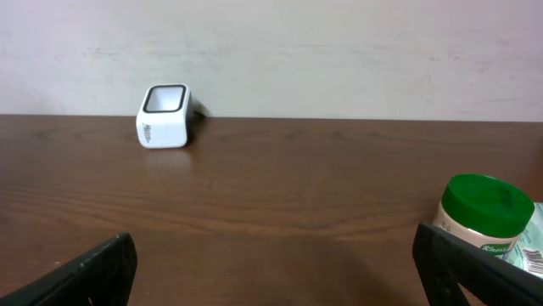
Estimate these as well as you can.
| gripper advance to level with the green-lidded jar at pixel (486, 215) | 12 centimetres |
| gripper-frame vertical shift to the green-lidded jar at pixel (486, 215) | 7 centimetres down |
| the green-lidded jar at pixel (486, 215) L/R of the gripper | right |
